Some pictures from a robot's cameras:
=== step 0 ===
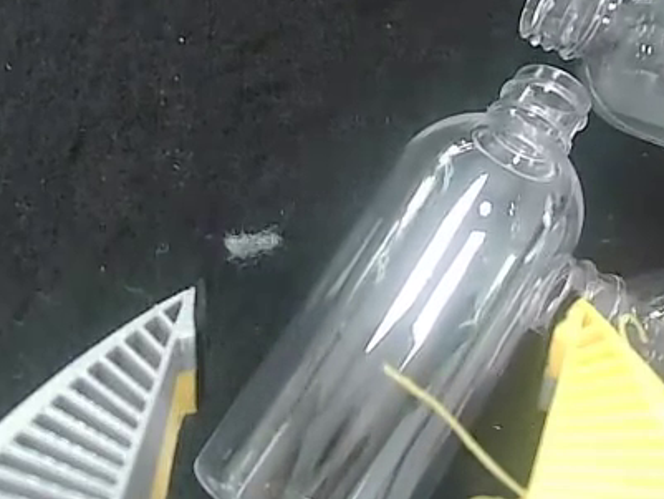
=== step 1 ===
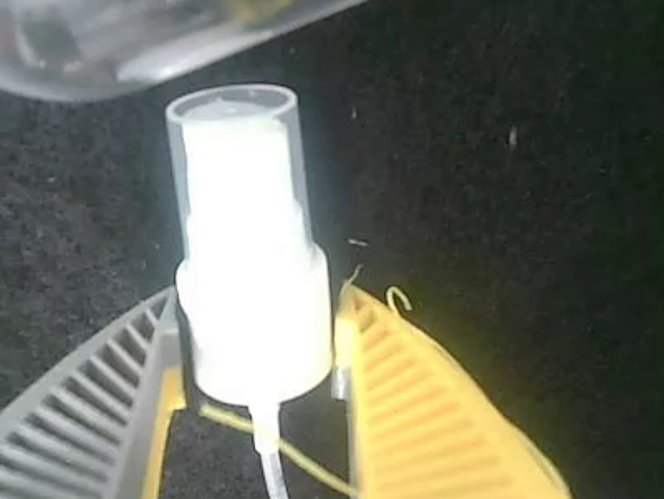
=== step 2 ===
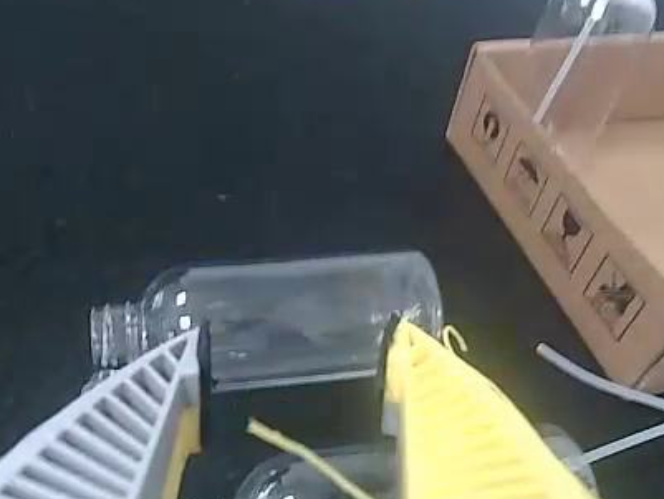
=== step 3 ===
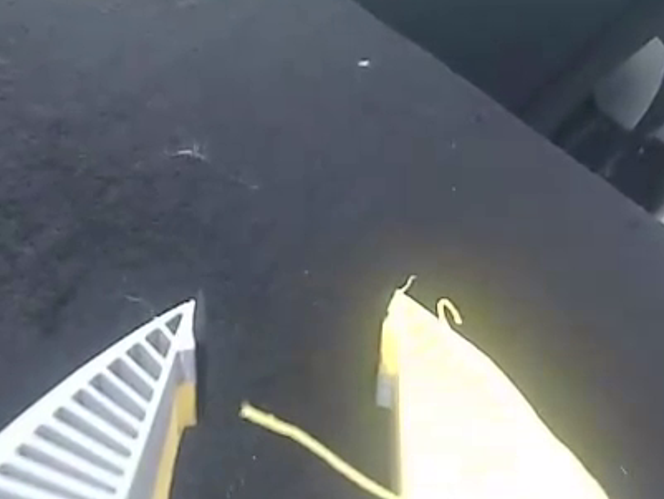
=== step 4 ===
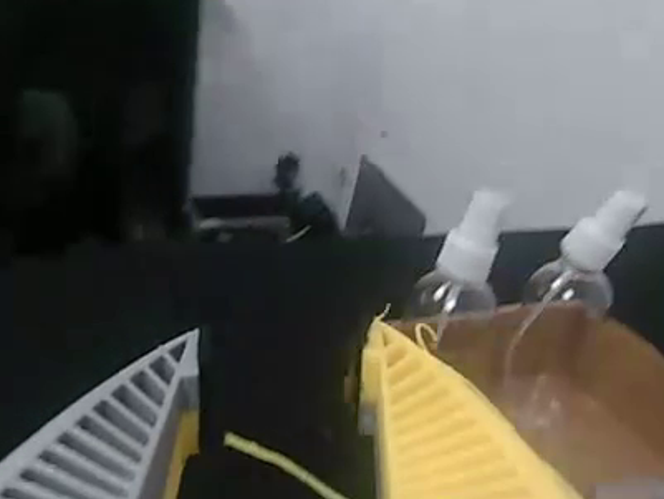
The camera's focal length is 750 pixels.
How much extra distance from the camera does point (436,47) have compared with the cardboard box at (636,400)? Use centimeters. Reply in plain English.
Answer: How much farther point (436,47) is than the cardboard box at (636,400) from the camera: 69.9 cm.
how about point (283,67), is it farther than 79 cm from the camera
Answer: yes
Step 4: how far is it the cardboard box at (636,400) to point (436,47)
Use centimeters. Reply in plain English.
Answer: The distance of the cardboard box at (636,400) from point (436,47) is about 80.0 cm.
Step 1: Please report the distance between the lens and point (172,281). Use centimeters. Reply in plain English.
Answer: Point (172,281) has a depth from the camera of 12.6 cm.
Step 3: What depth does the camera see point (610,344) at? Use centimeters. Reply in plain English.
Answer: The range from the camera to point (610,344) is 38.5 cm.
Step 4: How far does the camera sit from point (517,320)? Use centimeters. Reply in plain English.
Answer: The distance between the lens and point (517,320) is 43.2 cm.
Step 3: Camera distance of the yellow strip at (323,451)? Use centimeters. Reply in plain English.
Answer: The yellow strip at (323,451) has a depth from the camera of 27.1 cm.
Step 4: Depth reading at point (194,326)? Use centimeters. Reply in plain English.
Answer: The range from the camera to point (194,326) is 46.3 cm.
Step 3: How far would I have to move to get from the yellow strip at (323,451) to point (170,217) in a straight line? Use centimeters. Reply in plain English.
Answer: The direct distance between the yellow strip at (323,451) and point (170,217) works out to 11.0 cm.
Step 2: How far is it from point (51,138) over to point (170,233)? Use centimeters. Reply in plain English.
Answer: The distance separating point (51,138) and point (170,233) is roughly 7.9 cm.
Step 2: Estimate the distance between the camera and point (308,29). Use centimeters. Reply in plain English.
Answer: The camera's distance to point (308,29) comes out to 42.8 cm.
